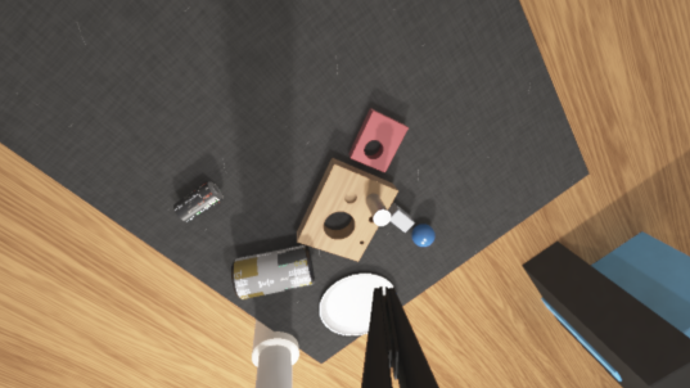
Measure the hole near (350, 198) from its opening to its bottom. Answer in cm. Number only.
0.7
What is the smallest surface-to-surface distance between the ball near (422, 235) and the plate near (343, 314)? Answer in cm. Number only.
9.3
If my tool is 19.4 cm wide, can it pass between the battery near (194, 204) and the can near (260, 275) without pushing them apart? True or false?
False.
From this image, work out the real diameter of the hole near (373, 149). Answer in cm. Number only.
3.0
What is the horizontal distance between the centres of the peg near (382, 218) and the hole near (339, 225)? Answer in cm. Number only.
6.7
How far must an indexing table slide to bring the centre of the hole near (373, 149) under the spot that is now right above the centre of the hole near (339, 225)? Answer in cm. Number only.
13.0
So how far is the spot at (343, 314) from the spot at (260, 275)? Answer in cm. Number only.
21.5
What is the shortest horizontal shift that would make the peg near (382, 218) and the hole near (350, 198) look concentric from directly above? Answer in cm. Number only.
3.6
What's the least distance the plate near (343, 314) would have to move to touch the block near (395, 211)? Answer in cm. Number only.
10.6
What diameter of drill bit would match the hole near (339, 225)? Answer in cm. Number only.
5.2
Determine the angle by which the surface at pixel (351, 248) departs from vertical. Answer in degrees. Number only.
90
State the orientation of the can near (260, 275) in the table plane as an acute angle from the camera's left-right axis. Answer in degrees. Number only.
7
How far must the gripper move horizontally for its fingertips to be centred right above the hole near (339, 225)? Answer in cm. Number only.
15.8
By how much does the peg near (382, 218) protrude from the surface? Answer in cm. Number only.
5.9
